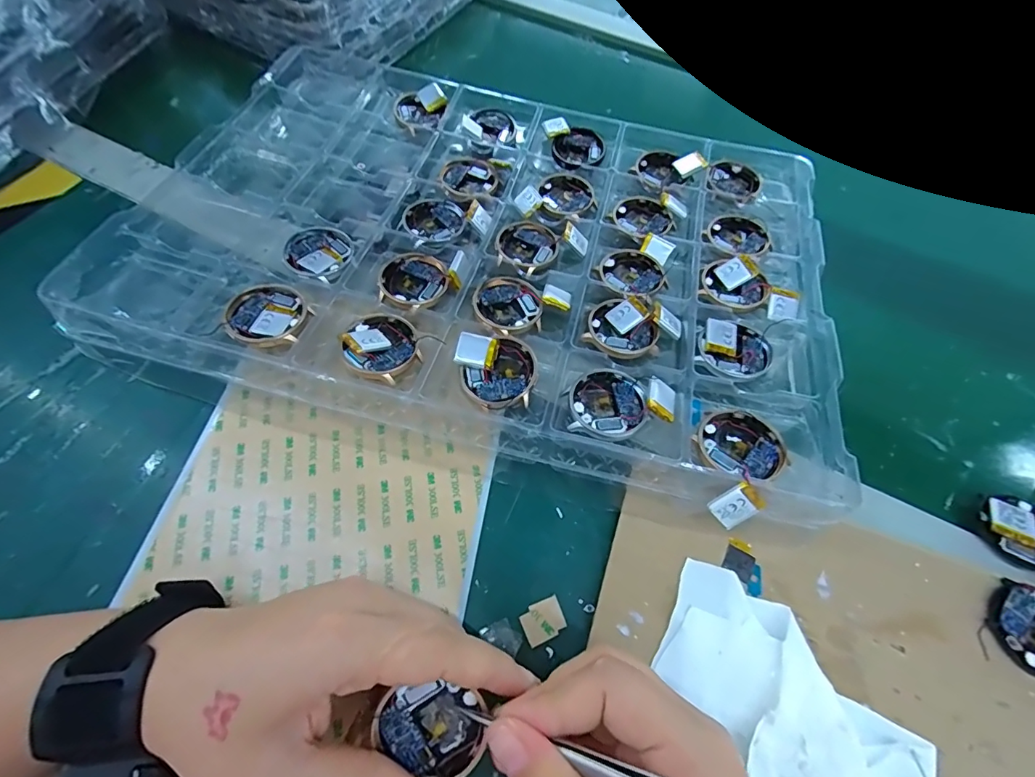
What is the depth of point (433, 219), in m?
0.330
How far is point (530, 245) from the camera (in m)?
0.325
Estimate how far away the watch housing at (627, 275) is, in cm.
32.3
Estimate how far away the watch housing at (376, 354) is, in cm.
26.8
